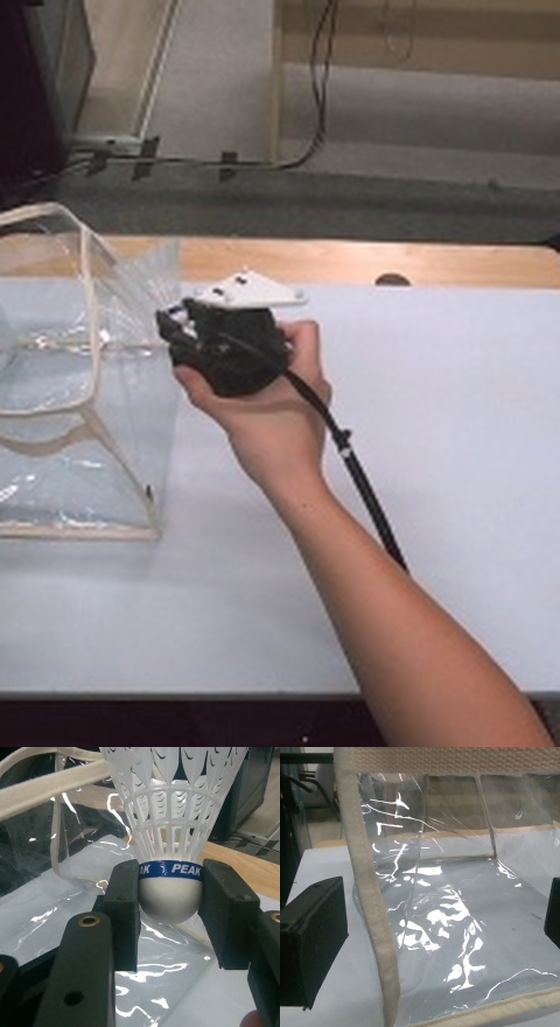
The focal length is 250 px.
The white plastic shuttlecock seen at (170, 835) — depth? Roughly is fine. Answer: ~10 centimeters.
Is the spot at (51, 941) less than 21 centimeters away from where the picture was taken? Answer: Nope.
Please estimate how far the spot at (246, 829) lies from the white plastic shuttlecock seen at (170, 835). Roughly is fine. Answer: ~184 centimeters.
